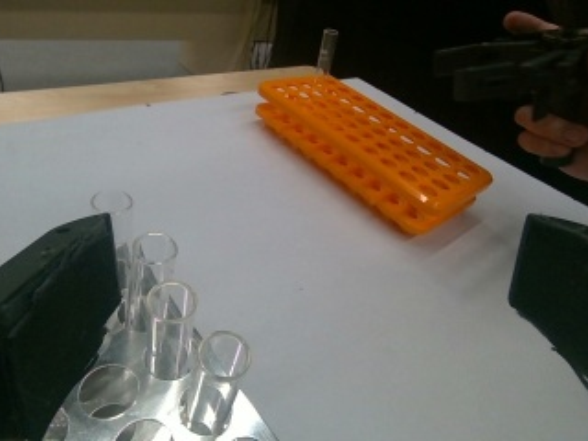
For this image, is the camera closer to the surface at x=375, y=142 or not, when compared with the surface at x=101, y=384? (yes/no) No.
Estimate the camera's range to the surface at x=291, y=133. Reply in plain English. Close to 429 mm.
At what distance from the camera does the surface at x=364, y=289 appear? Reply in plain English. Close to 307 mm.
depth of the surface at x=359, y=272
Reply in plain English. That's 318 mm.
